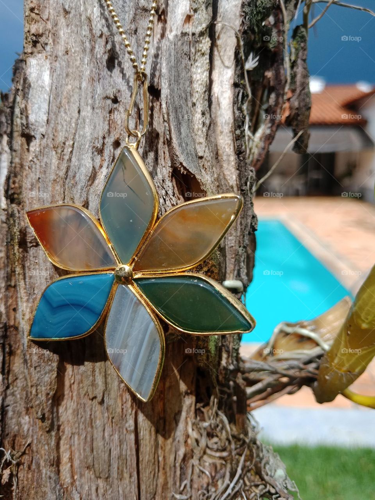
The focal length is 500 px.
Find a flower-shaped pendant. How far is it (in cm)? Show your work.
Position in the image: (135, 272)
Opposite edges: (71, 204), (195, 334)
Size in pixels = sqrt((195 - 71)**2 + (334 - 204)**2) = 180 px
Physical size ~ 5.2 cm
Distance = focal length * physical size / size in pixels = 500 * 5.2 / 180 = 14.4 cm
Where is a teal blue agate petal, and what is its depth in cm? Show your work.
Position in the image: (128, 204)
Opposite edges: (125, 263), (131, 148)
Size in pixels = sqrt((131 - 125)**2 + (263 - 148)**2) = 115 px
Physical size ~ 3.4 cm
Distance = focal length * physical size / size in pixels = 500 * 3.4 / 115 = 14.8 cm
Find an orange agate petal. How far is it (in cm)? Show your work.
Position in the image: (188, 234)
Opposite edges: (135, 271), (240, 197)
Size in pixels = sqrt((240 - 135)**2 + (271 - 197)**2) = 128 px
Physical size ~ 3.6 cm
Distance = focal length * physical size / size in pixels = 500 * 3.6 / 128 = 14.1 cm
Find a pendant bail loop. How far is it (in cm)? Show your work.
Position in the image: (136, 86)
Opposite edges: (135, 146), (142, 71)
Size in pixels = sqrt((142 - 135)**2 + (146 - 71)**2) = 75 px
Physical size ~ 2.3 cm
Distance = focal length * physical size / size in pixels = 500 * 2.3 / 75 = 15.3 cm
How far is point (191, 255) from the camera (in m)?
0.140
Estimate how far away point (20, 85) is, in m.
0.158
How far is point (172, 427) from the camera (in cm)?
16.2
